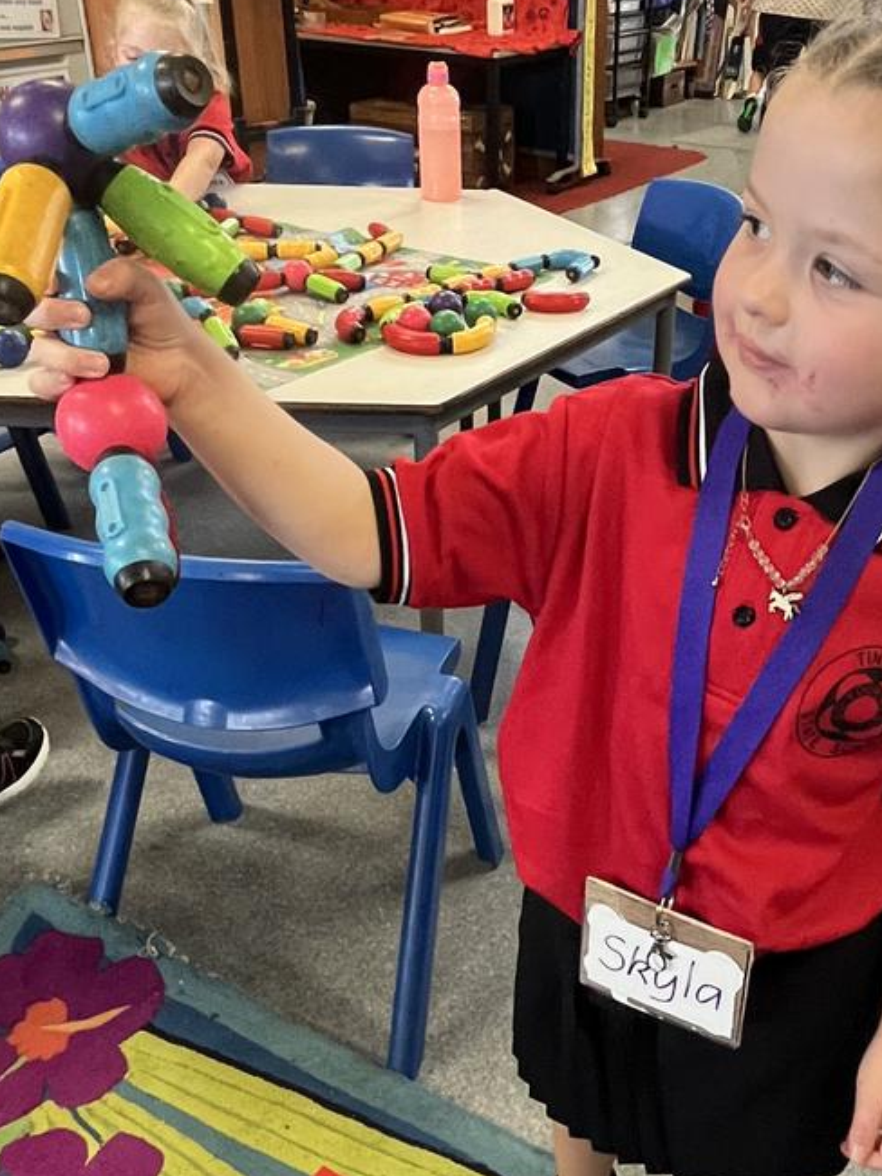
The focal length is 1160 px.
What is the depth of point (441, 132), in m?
2.320
